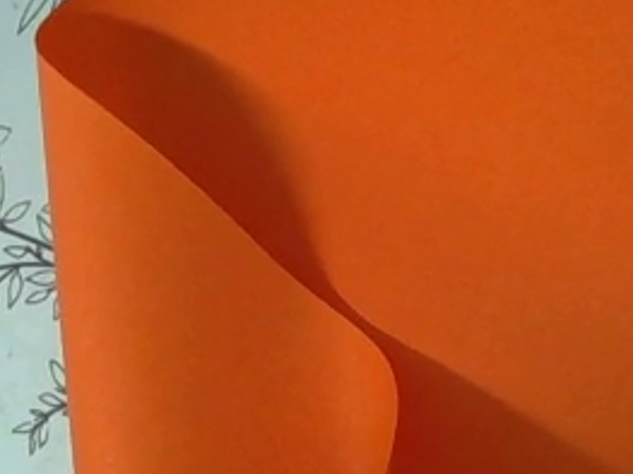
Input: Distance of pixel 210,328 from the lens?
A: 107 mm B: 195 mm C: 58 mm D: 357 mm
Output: A
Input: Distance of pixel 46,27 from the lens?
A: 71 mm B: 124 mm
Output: B
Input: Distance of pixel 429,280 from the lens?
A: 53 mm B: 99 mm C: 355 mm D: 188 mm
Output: B
